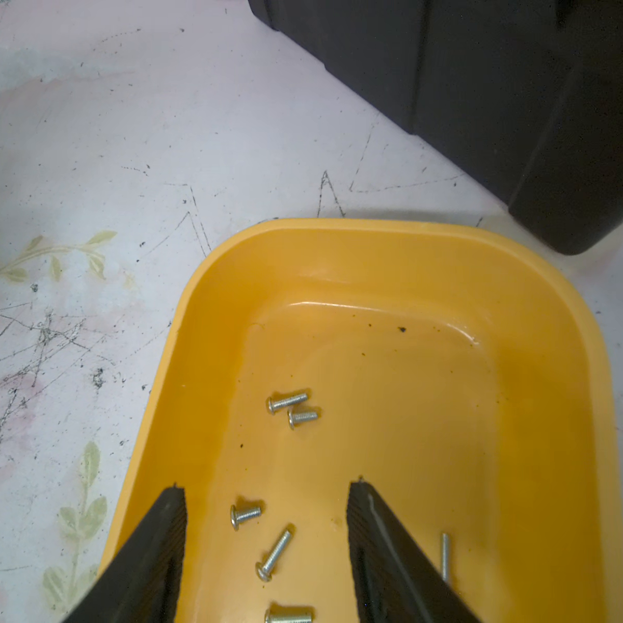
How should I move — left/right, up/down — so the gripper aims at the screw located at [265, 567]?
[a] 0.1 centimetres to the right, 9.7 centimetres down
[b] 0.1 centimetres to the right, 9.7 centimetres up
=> a
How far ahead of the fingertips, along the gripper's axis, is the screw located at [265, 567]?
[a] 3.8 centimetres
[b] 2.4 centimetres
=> a
